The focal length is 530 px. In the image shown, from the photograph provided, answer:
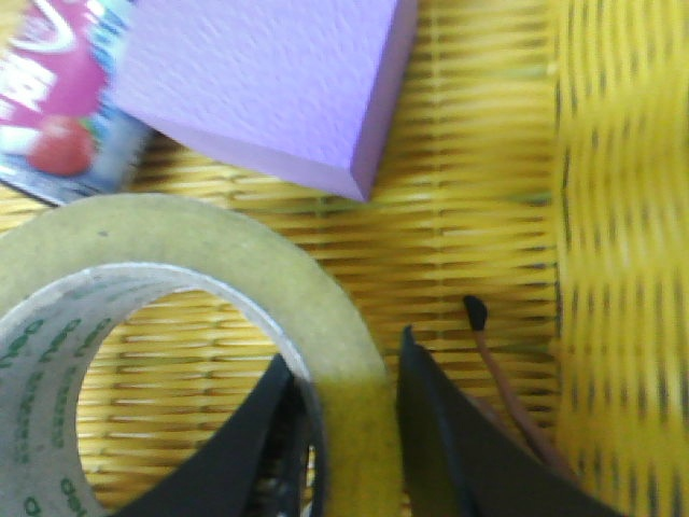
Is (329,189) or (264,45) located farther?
(329,189)

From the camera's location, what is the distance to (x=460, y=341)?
0.165 m

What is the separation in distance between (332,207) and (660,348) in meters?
0.102

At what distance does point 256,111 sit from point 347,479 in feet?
0.267

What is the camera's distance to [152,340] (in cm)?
18.2

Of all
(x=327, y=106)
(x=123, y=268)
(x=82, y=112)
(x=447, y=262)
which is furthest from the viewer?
(x=447, y=262)

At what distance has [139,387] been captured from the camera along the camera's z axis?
0.179 meters

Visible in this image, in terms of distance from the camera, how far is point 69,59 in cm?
14.6

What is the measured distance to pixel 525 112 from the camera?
0.570ft

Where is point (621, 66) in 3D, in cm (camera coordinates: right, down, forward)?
(7.5, -4.8, 14.4)

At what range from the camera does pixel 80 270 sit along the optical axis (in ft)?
0.330

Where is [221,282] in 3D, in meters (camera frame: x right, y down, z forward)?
(-0.023, 0.007, 0.102)

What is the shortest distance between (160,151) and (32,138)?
48mm

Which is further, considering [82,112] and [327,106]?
[82,112]

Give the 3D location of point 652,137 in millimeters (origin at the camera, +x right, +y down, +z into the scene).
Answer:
(78, -27, 133)

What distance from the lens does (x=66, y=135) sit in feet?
0.488

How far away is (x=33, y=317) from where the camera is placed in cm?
10.4

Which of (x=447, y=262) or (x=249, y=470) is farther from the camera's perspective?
(x=447, y=262)

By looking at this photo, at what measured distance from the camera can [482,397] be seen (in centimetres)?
15.8

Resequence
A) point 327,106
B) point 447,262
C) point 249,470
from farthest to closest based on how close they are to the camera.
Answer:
point 447,262, point 327,106, point 249,470

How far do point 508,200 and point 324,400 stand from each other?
101mm

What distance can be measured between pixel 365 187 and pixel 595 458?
0.099 metres

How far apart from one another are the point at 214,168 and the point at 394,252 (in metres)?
0.070
